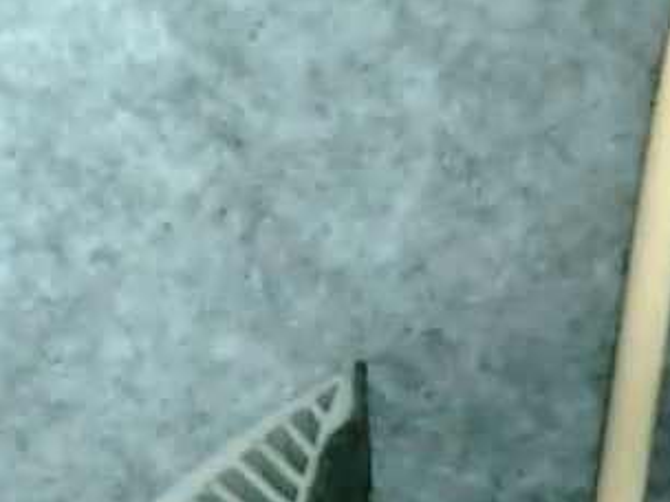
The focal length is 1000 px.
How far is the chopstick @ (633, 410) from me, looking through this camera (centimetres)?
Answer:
12.4
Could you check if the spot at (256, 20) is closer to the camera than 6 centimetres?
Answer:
No
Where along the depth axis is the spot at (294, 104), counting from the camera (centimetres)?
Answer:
12.0
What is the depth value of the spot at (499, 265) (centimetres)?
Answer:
12.4
